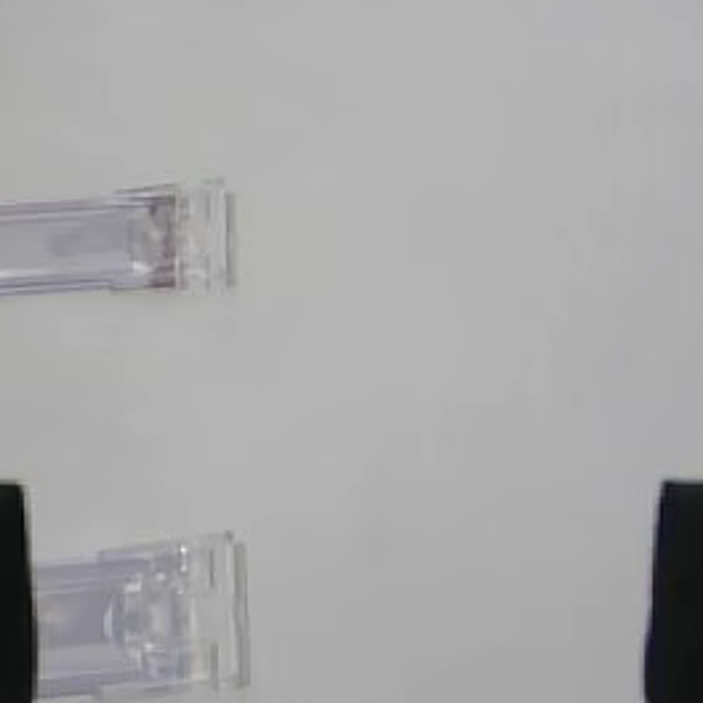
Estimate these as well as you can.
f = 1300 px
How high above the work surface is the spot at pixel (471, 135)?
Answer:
0.0 in.
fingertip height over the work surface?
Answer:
8.1 in.
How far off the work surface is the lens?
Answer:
12.6 in.
